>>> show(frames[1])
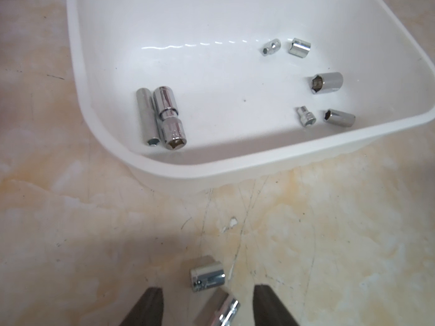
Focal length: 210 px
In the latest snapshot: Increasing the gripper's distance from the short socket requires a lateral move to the left.
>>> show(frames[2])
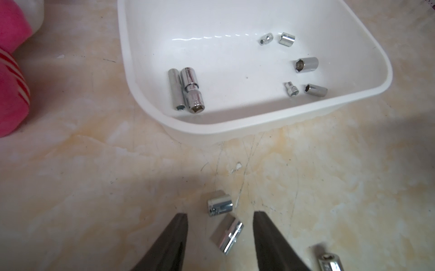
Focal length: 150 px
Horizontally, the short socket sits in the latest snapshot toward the right.
